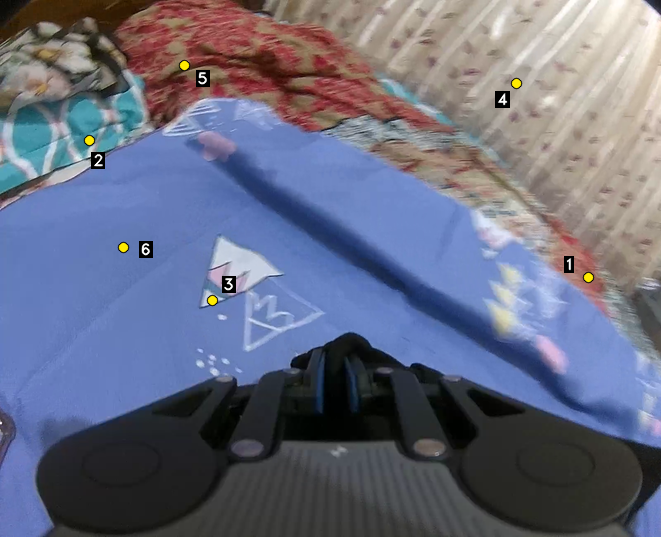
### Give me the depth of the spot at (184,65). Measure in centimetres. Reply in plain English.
Around 38 cm.

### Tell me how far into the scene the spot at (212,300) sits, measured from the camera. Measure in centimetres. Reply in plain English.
I'd estimate 25 cm.

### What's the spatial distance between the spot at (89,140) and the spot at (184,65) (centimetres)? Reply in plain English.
22 cm or so.

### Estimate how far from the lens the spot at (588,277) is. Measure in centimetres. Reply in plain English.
I'd say 57 cm.

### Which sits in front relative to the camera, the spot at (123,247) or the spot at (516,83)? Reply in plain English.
The spot at (123,247) is in front.

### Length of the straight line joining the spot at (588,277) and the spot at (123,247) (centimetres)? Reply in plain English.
roughly 89 cm

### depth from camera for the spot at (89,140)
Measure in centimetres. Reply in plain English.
It's 28 cm away.

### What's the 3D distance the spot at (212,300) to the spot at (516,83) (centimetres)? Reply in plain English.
Straight line: 108 cm.

